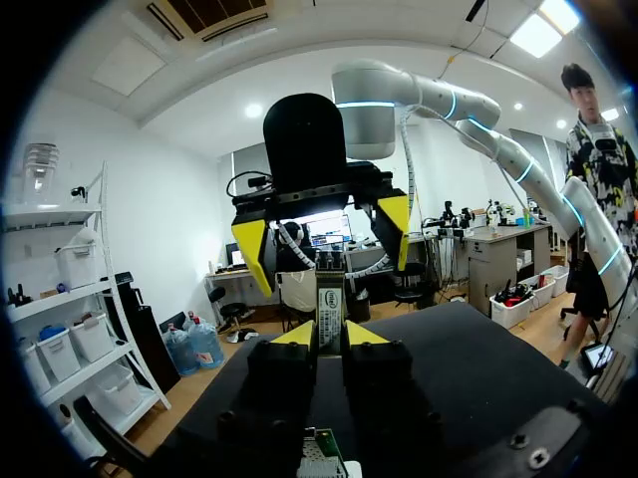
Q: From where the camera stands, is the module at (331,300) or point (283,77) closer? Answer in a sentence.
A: The module at (331,300) is closer.
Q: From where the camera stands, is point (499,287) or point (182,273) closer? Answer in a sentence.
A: Point (499,287) is closer.
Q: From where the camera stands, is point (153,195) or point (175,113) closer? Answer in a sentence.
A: Point (175,113) is closer.
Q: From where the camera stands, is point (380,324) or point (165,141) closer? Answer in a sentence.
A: Point (380,324) is closer.
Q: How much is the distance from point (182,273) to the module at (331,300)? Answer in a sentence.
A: It comes to 2.57m.
